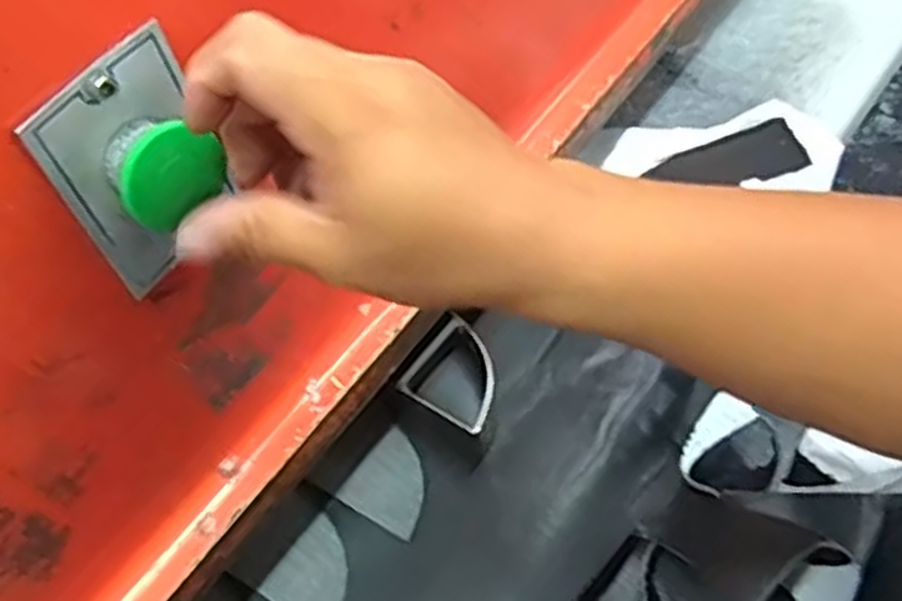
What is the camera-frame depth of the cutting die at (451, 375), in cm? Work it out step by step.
Edges: (409, 366), (485, 427)
Actual size parallel to the image plane ≈ 5.6 cm
Apparent size = sqrt((485 - 409)^2 + (427 - 366)^2) = 97 px
Focal length ≈ 870 px
Depth = focal length * actual size / apparent size = 870 * 5.6 / 97 = 50.2 cm
